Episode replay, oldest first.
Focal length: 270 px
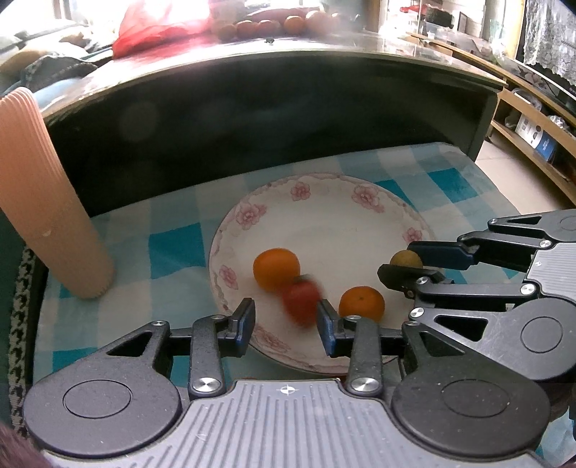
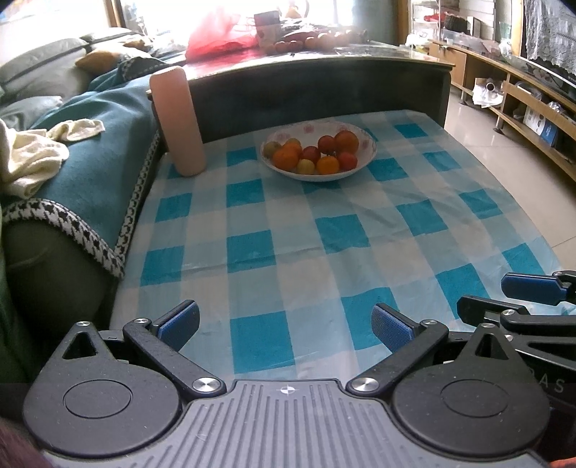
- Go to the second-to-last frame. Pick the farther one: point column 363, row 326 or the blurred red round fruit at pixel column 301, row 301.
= blurred red round fruit at pixel column 301, row 301
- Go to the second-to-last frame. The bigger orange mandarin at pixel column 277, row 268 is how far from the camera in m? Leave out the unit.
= 0.188
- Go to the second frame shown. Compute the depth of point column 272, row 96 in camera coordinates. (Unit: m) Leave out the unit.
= 0.455
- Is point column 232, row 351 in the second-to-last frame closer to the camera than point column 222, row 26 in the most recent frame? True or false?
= true
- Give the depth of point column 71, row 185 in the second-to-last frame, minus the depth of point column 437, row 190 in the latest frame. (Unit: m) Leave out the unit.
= -0.194
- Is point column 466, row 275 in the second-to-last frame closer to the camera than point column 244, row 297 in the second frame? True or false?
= true
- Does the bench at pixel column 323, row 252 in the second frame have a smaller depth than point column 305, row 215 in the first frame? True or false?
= false
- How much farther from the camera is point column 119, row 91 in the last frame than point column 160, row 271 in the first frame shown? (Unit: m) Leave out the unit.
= 0.169
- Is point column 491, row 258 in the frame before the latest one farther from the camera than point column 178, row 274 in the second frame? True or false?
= false
